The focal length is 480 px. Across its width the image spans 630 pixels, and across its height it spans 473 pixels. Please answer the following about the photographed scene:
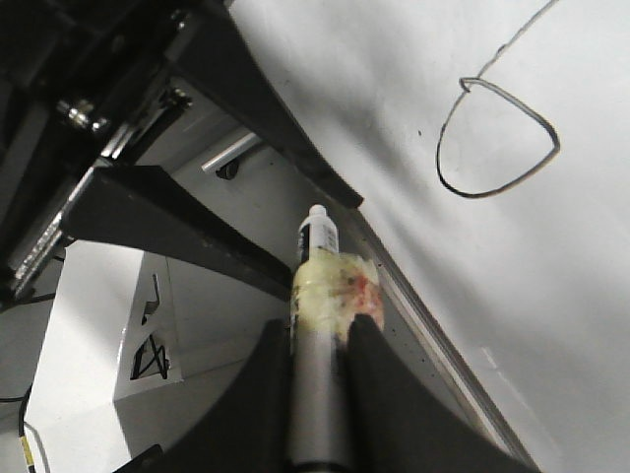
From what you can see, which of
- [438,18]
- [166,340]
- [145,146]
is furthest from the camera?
[166,340]

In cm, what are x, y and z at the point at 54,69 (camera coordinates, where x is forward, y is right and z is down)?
(13.1, -7.1, -4.2)

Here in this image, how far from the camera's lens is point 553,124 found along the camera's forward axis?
194 millimetres

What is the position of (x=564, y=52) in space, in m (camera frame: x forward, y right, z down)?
(0.185, 0.093, -0.066)

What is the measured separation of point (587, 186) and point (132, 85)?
0.169 metres

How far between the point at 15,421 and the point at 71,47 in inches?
23.66

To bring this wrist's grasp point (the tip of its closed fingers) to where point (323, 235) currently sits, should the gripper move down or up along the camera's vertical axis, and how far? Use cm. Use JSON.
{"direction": "up", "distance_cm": 2.9}

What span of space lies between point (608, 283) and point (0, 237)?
0.216 m

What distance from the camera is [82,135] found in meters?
0.147

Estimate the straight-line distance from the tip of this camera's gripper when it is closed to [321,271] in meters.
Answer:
0.032

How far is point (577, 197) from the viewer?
0.629 feet

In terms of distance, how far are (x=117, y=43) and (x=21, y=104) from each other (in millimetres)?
33

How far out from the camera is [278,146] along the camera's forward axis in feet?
0.501

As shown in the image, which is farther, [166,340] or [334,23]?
[166,340]

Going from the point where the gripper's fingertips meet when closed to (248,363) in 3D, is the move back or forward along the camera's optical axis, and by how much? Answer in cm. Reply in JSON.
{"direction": "back", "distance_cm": 2.6}

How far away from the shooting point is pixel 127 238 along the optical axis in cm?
15.0

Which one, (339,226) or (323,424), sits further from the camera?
(339,226)

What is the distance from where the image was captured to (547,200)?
0.202 meters

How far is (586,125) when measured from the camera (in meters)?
0.184

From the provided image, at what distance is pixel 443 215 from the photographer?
251mm

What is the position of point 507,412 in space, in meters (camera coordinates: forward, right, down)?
(0.242, 0.094, 0.093)

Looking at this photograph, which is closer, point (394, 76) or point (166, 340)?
point (394, 76)

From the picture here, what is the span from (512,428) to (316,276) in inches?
6.40

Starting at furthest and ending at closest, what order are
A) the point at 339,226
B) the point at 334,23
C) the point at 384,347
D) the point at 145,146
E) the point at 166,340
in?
the point at 166,340 > the point at 339,226 > the point at 334,23 > the point at 145,146 > the point at 384,347

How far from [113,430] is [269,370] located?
0.537 meters

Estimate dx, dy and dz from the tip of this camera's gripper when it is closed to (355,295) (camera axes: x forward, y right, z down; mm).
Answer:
(22, 10, -12)

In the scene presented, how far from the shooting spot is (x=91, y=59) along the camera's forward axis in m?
0.139
